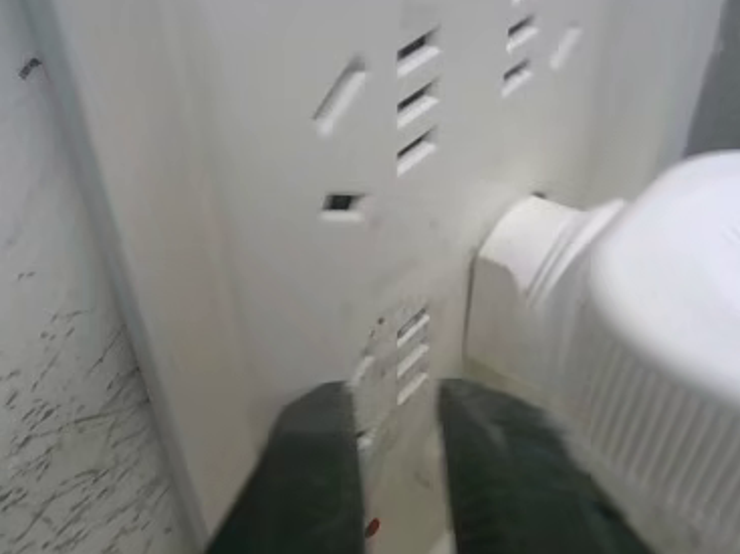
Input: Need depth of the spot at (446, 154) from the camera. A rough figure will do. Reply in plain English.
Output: Along the camera's viewing axis, the spot at (446, 154) is 0.10 m out.
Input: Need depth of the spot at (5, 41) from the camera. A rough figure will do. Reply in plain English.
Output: Along the camera's viewing axis, the spot at (5, 41) is 0.07 m out.
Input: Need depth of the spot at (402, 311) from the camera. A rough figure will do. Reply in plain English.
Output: Along the camera's viewing axis, the spot at (402, 311) is 0.11 m out.
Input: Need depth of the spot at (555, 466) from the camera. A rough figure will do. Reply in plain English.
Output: Along the camera's viewing axis, the spot at (555, 466) is 0.07 m out.
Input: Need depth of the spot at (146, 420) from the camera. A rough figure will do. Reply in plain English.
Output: Along the camera's viewing axis, the spot at (146, 420) is 0.09 m out.
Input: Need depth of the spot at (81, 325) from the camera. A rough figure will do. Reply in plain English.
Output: Along the camera's viewing axis, the spot at (81, 325) is 0.09 m out.
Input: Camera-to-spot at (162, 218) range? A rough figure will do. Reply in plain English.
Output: The photo places the spot at (162, 218) at a depth of 0.08 m.
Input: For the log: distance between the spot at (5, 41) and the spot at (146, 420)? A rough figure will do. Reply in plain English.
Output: The direct distance between the spot at (5, 41) and the spot at (146, 420) works out to 0.04 m.
